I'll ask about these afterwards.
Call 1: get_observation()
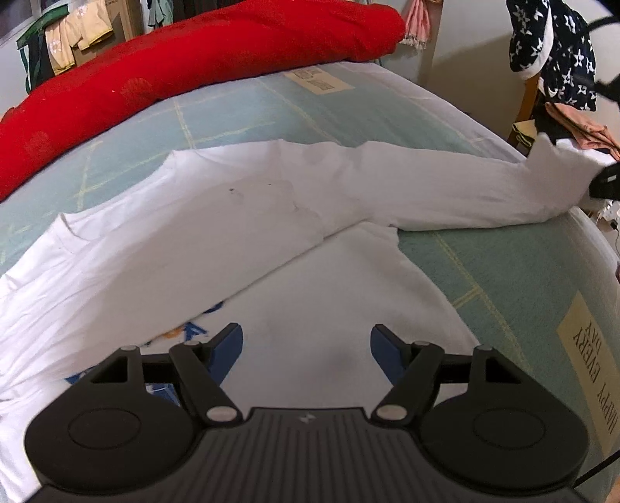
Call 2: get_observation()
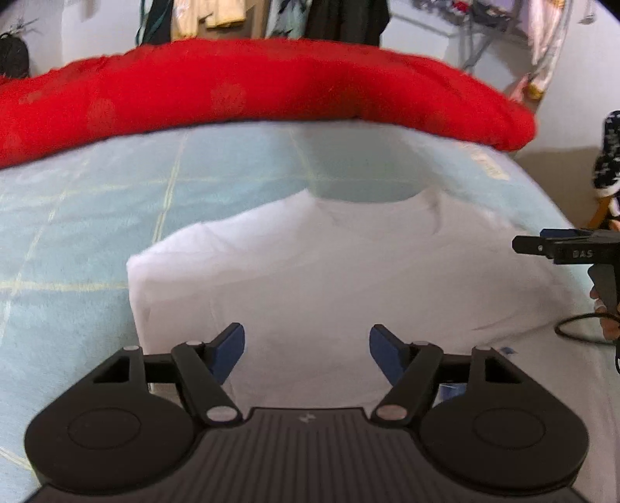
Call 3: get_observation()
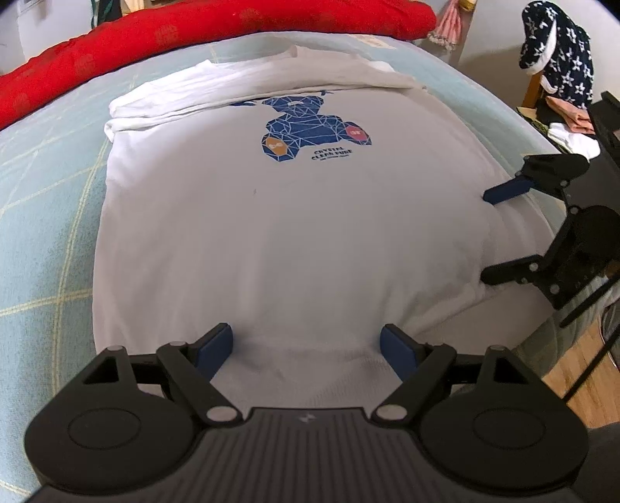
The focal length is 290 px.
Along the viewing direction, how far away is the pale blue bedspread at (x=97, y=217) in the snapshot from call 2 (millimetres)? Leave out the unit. 240
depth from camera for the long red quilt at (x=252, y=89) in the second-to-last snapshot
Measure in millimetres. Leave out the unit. 384
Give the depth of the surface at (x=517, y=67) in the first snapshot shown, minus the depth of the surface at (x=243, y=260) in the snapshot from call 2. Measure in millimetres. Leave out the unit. 369
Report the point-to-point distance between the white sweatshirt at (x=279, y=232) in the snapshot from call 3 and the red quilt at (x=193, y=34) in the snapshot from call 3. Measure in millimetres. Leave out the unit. 628
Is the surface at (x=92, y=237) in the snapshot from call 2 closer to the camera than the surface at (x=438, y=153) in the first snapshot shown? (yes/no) yes
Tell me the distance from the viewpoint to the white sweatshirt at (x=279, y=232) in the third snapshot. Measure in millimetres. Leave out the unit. 185
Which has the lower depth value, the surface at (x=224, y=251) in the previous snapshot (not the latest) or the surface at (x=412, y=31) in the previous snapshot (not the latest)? surface at (x=224, y=251) in the previous snapshot (not the latest)
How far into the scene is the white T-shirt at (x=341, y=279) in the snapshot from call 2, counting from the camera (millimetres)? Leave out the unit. 229
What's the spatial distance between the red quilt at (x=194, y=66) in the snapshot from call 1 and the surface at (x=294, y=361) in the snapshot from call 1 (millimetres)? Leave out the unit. 508
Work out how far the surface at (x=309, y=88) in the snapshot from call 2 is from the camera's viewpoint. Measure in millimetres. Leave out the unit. 411
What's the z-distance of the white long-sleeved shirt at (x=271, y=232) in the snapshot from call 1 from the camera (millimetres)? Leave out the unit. 233
